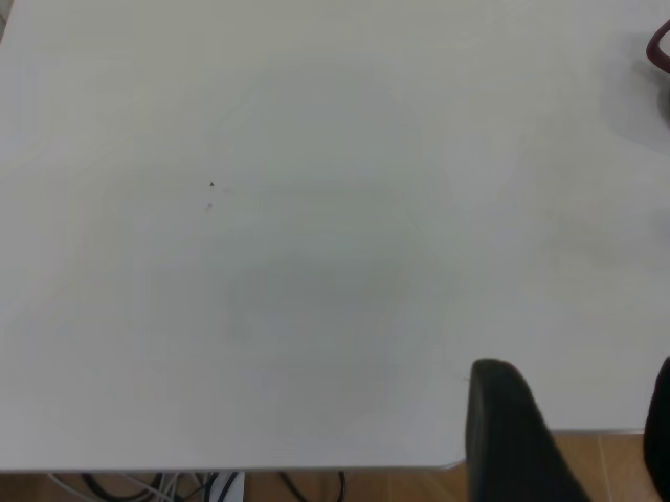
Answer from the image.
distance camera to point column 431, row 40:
0.618 meters.
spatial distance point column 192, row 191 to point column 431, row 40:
0.272 meters.
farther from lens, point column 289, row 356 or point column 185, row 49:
Point column 185, row 49.
